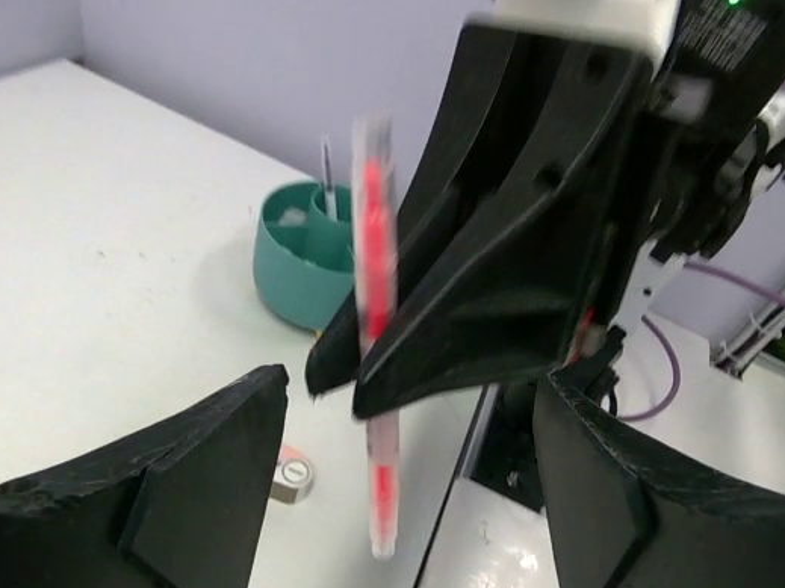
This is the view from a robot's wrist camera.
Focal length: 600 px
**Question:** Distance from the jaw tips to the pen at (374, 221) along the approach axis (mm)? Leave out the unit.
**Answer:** 20

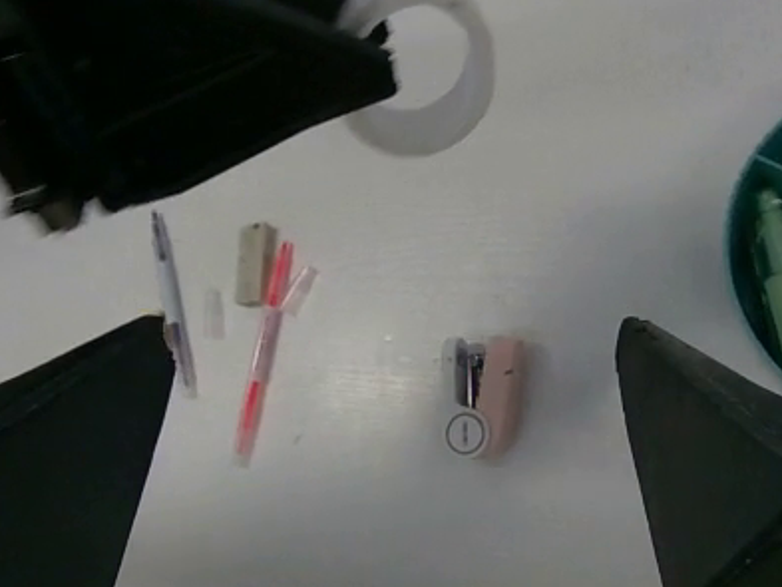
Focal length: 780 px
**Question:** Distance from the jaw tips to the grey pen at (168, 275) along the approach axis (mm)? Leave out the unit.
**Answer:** 251

